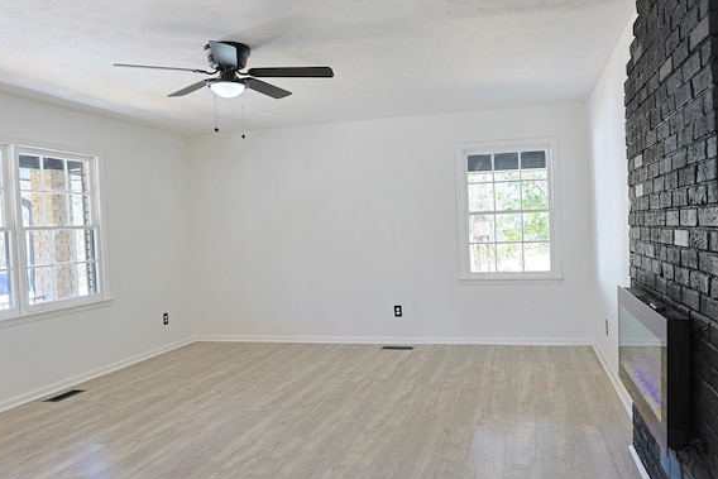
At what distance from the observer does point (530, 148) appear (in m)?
5.81

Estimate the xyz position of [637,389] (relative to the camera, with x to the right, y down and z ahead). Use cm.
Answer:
(123, 67, 245)

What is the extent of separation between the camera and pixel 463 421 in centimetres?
362

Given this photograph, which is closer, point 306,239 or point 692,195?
point 692,195

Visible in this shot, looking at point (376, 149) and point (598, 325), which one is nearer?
point (598, 325)

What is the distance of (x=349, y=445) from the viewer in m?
3.30

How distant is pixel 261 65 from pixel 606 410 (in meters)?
3.33

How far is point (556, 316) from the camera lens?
5.75m

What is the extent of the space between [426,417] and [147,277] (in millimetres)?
3671

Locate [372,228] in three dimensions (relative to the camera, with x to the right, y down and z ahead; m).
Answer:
(0.15, -0.13, 6.25)

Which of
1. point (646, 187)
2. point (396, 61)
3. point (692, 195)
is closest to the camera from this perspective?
point (692, 195)

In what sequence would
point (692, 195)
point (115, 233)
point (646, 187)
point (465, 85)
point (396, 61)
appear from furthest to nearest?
point (115, 233), point (465, 85), point (396, 61), point (646, 187), point (692, 195)

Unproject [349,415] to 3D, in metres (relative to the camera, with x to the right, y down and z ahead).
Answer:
(-0.06, 1.20, 3.84)

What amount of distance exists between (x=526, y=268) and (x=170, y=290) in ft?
13.0

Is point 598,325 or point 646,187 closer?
point 646,187

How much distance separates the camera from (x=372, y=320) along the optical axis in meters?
6.28

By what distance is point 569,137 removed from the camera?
18.6 feet

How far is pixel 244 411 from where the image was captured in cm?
402

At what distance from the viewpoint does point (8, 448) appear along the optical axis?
3.51m

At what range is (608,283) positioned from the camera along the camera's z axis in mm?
4382

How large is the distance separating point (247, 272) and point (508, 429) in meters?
4.04

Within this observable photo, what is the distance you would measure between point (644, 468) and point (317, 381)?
2.68 metres

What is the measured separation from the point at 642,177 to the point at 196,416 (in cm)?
319
